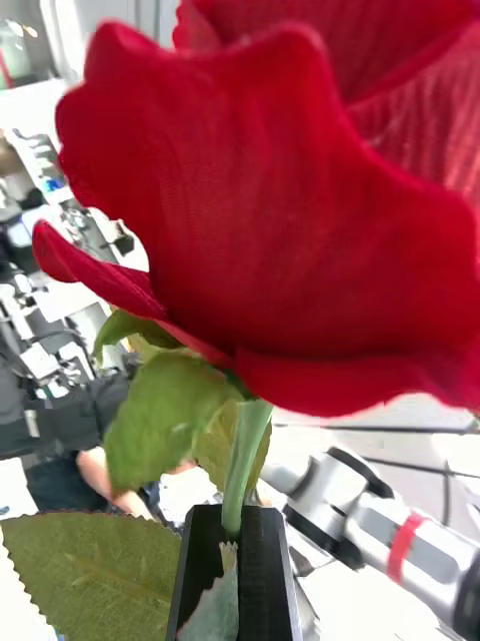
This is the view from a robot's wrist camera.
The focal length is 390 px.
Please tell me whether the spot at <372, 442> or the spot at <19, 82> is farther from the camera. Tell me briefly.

The spot at <19, 82>.

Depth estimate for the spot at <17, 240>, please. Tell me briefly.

Depth: 6.3 feet.

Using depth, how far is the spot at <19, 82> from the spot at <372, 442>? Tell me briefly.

roughly 20.3 feet

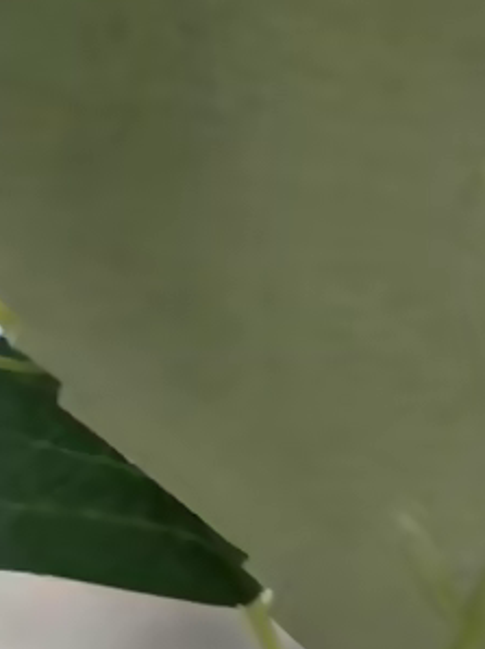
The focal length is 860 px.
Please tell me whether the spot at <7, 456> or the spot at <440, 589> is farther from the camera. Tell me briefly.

The spot at <7, 456>.

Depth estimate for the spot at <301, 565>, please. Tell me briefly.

Depth: 0.2 feet.

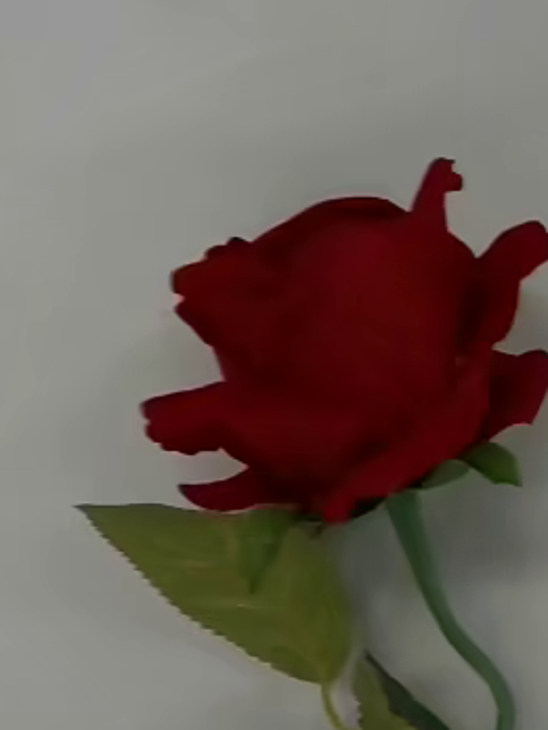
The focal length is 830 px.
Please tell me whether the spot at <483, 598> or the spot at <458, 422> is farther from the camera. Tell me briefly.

The spot at <483, 598>.

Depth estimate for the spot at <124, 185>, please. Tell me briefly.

Depth: 0.8 feet.

